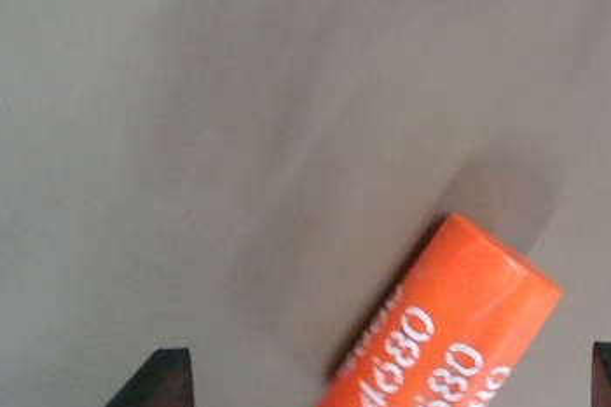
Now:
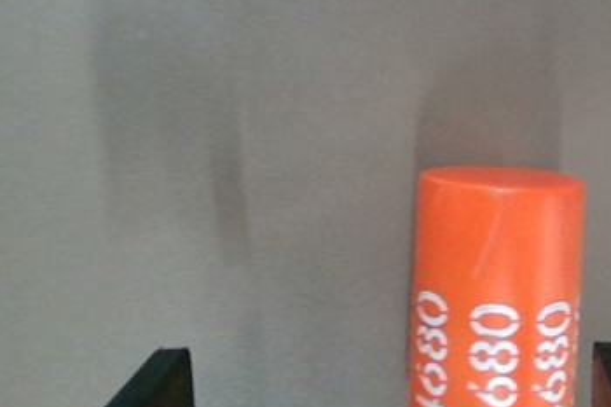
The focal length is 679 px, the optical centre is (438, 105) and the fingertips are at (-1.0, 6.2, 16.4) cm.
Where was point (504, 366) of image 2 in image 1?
[450, 396]
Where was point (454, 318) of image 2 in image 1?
[434, 342]
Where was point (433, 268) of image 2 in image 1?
[435, 295]
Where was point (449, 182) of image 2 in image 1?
[485, 240]
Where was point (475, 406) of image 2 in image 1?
out of view
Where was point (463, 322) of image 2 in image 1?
[440, 348]
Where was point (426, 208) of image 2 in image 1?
[452, 249]
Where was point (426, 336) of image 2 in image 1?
[400, 342]
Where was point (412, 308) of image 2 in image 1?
[393, 315]
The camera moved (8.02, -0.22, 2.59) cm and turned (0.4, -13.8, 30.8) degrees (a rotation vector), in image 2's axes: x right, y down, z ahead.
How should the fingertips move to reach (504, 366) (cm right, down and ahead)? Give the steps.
Same point in image 1: (450, 396)
Lens distortion: small
Corrected for the turn = (450, 396) rotated by (-0.4, 13.8, -30.8) degrees = (771, 324)
Shift in x = 771 - 504 = 267 px
Pixels from centre = 771 - 438 = 333 px
Depth = (focal length · move right - pixels from centre · move ahead) / shift = (679 · 8.02 - 333 · 2.59) / 267 = (5445.58 - 862.47) / 267 = 4583.11 / 267 = 17.2 cm
Right of the camera = (x - centre x) · depth / focal length = (504 - 438) · 17.2 / 679 = 1.7 cm
Down from the camera = (y - centre y) · depth / focal length = (366 - 105) · 17.2 / 679 = 6.6 cm
Offset = (right, down, depth) - fingertips = (1.7, 6.6, 17.2) - (-1.0, 6.2, 16.4) = (2.7, 0.4, 0.8) cm
Between the fingers? maybe
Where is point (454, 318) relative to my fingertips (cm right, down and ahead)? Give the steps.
Same point in image 1: (434, 342)
Lens distortion: small
Corrected for the turn = (434, 342) rotated by (-0.4, 13.8, -30.8) degrees = (725, 282)
Shift in x = 725 - 454 = 271 px
Pixels from centre = 725 - 438 = 287 px
Depth = (focal length · move right - pixels from centre · move ahead) / shift = (679 · 8.02 - 287 · 2.59) / 271 = (5445.58 - 743.33) / 271 = 4702.25 / 271 = 17.4 cm
Right of the camera = (x - centre x) · depth / focal length = (454 - 438) · 17.4 / 679 = 0.4 cm
Down from the camera = (y - centre y) · depth / focal length = (318 - 105) · 17.4 / 679 = 5.5 cm
Offset = (right, down, depth) - fingertips = (0.4, 5.5, 17.4) - (-1.0, 6.2, 16.4) = (1.4, -0.7, 1.0) cm
Between the fingers? maybe
